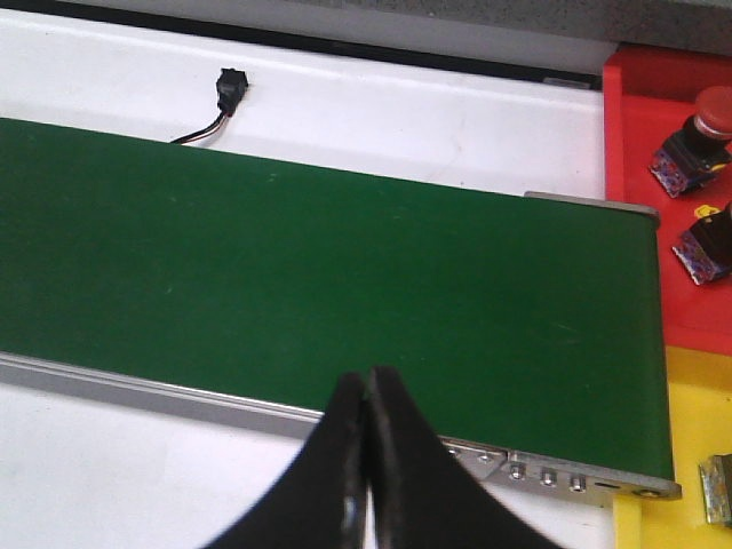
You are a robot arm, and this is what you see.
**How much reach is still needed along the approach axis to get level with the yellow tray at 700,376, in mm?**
199 mm

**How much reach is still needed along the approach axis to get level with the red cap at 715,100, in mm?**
278 mm

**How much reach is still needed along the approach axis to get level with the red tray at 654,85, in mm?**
377 mm

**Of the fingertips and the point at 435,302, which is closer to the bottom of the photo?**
the fingertips

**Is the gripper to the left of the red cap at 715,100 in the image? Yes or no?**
yes

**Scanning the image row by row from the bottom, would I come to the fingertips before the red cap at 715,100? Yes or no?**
yes

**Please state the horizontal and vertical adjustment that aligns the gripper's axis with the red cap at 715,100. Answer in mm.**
219 mm right, 40 mm up

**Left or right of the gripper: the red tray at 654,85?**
right

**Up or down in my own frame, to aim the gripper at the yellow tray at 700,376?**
down

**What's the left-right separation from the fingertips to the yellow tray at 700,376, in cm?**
19.9 cm right

